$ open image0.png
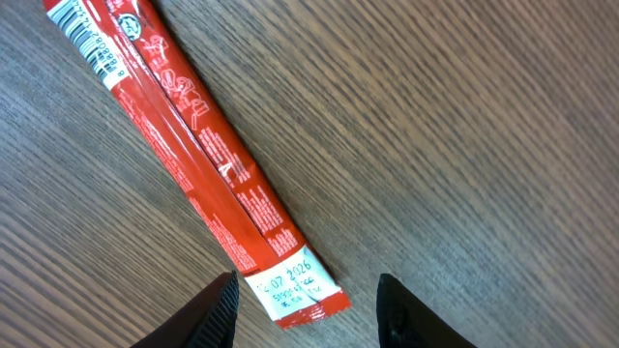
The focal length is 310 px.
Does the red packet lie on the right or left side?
left
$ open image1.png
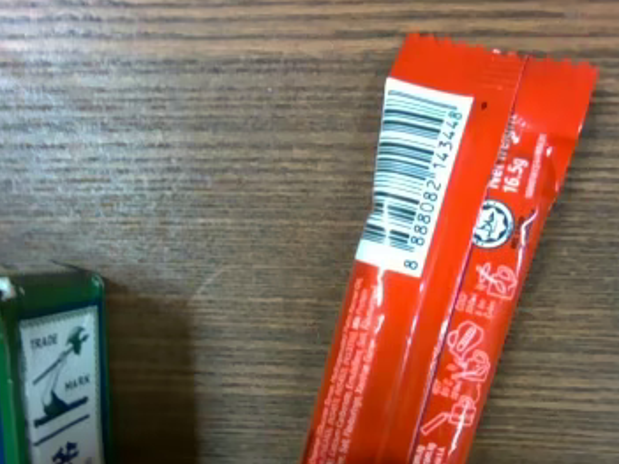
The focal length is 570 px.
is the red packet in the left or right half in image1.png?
right
